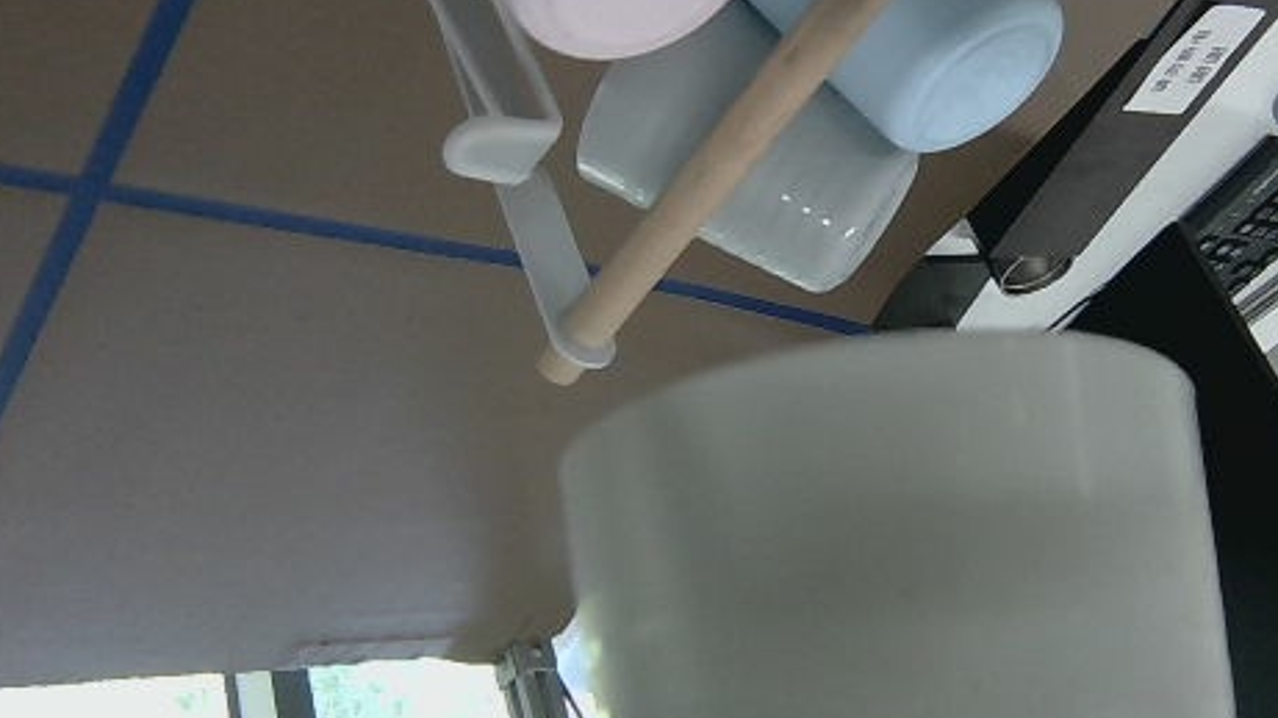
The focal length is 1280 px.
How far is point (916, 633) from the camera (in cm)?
10.0
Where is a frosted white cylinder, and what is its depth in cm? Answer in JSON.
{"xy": [899, 614], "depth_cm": 10.0}
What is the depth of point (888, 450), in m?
0.10
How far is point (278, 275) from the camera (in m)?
0.53
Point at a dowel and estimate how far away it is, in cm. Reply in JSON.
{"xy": [808, 51], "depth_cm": 28.5}
